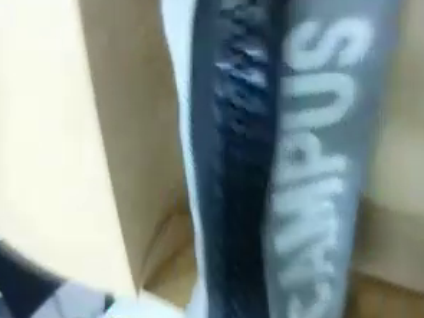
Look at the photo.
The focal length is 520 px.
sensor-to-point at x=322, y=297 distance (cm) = 23.4
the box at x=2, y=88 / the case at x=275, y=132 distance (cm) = 17.3
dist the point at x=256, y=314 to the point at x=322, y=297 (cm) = 6.3
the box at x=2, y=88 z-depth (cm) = 26.7
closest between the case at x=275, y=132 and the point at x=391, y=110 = case at x=275, y=132
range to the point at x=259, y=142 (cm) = 16.1
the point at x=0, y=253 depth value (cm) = 186.9
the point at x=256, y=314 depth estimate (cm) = 18.3
